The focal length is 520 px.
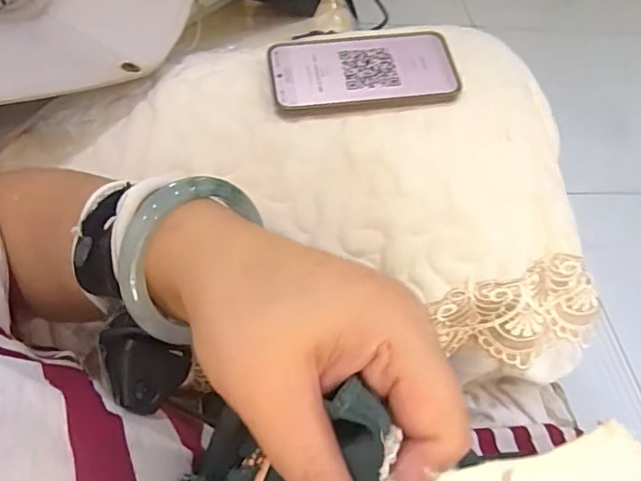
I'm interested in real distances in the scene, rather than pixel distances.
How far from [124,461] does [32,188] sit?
16.7 centimetres

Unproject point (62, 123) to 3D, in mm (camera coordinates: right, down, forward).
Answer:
(-197, -89, 392)

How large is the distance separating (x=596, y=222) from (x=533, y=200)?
993mm

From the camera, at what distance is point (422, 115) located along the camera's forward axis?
0.421 m

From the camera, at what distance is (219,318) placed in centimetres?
17.3

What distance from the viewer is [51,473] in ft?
0.611

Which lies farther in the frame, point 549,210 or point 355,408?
point 549,210

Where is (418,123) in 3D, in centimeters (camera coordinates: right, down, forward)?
(7.8, -9.3, 41.9)

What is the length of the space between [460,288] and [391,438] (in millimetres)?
283

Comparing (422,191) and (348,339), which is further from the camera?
(422,191)

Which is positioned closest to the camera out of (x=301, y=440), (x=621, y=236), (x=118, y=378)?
(x=301, y=440)

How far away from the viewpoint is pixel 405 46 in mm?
441

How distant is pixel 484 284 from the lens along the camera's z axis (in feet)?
1.422

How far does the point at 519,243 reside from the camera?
1.435 ft

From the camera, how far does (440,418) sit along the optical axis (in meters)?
0.167

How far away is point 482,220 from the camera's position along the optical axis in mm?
424

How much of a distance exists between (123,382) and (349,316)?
0.121 m

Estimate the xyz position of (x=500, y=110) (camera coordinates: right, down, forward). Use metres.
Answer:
(0.147, -0.106, 0.435)

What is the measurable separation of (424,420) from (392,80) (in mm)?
319

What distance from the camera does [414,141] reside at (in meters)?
0.416

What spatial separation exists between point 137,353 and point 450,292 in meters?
0.274

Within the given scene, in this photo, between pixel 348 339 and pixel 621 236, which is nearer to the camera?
pixel 348 339

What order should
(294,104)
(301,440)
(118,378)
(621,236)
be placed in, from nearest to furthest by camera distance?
(301,440) < (118,378) < (294,104) < (621,236)
